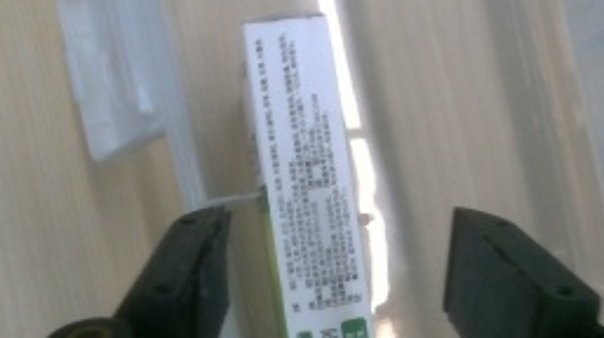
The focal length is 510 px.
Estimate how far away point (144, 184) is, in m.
0.25
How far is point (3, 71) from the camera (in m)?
0.24
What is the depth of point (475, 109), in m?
0.27
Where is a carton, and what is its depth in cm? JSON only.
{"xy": [311, 200], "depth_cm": 15.7}
